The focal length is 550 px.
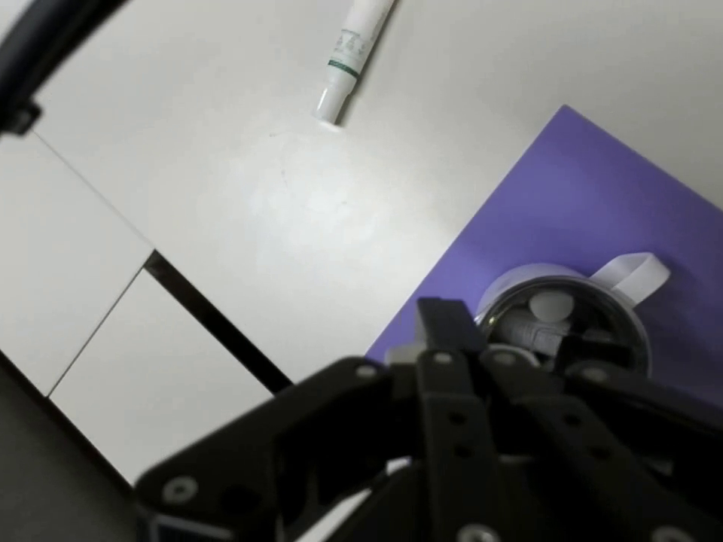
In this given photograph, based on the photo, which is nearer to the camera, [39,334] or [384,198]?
[384,198]

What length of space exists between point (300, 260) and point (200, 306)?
96mm

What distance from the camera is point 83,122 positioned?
1.461ft

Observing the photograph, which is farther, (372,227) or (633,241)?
(372,227)

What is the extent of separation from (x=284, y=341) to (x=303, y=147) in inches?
5.77

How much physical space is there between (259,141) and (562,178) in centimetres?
21.5

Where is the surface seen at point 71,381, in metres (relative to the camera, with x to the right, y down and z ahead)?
(-0.253, 0.096, 0.473)

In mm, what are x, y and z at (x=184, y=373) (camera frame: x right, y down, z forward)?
(-144, 84, 446)

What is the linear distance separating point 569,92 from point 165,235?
0.313 metres

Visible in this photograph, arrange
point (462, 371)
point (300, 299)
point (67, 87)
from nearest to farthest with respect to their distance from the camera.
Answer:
point (462, 371), point (300, 299), point (67, 87)

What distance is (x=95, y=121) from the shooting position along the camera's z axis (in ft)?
1.452

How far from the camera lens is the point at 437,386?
11.6 centimetres

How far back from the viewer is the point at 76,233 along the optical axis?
45.8cm

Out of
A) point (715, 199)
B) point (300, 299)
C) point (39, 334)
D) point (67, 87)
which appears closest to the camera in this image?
point (715, 199)

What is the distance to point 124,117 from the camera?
1.430 ft

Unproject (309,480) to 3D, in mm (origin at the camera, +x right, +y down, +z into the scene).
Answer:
(-10, 40, 106)

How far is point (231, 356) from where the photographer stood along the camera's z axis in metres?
0.435

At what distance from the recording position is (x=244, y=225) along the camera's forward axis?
1.382 feet

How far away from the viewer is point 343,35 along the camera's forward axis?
370mm

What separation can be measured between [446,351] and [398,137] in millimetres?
279

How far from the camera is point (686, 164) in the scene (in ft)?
1.137

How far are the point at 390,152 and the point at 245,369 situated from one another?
0.201m

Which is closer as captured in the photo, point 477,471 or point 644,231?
point 477,471
